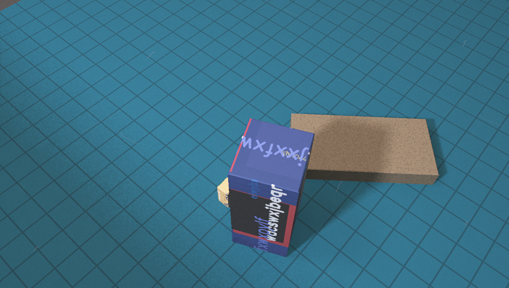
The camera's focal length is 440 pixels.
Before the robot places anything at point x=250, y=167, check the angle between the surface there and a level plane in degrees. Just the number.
0
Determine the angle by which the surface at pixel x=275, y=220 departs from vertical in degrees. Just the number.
0
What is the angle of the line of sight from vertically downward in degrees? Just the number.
35
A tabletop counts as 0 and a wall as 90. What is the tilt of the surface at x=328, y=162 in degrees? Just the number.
0
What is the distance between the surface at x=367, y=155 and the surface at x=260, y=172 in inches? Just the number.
6.9
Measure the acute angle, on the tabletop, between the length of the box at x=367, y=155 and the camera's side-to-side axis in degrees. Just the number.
3
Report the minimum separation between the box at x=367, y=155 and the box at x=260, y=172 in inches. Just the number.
1.2
